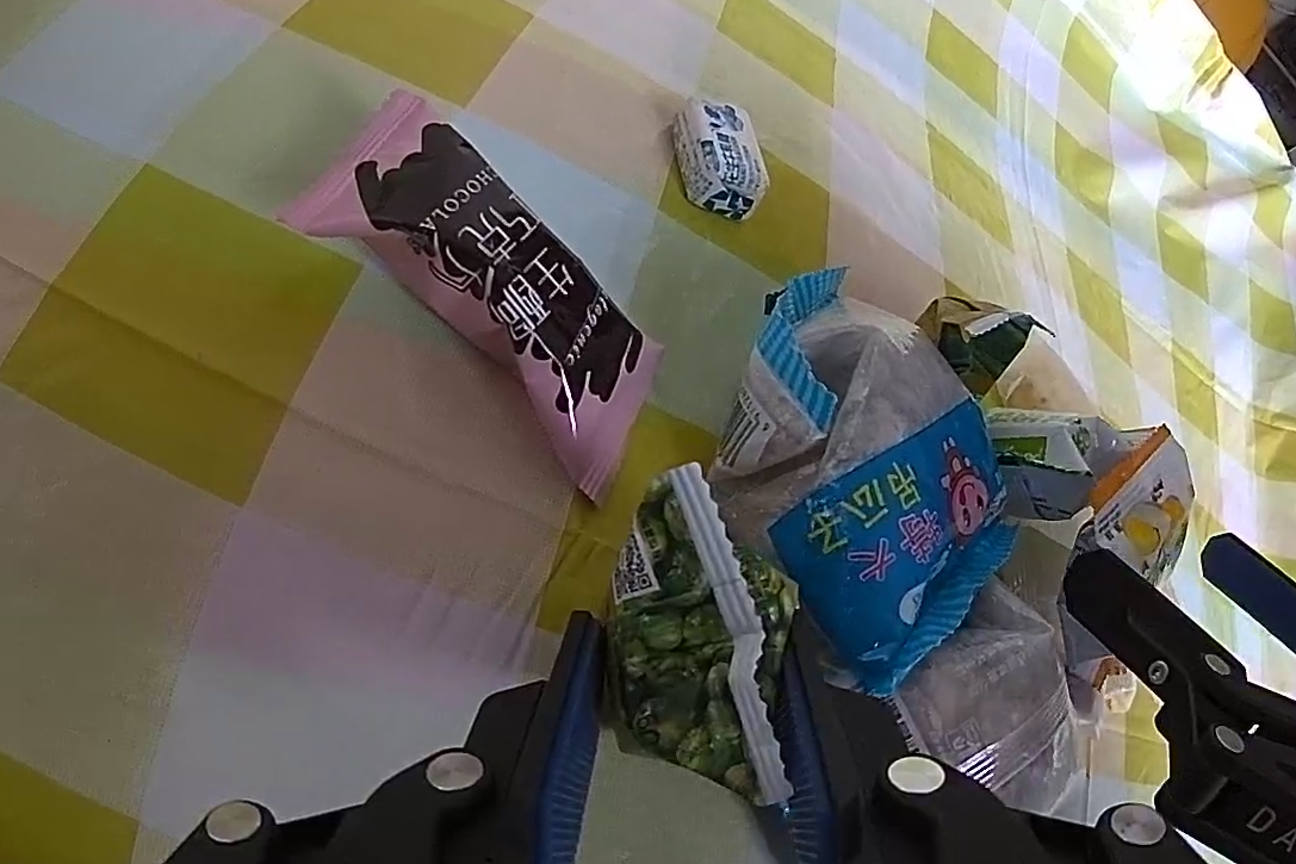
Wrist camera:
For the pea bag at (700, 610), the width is 28 millimetres.
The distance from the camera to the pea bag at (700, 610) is 107 millimetres.
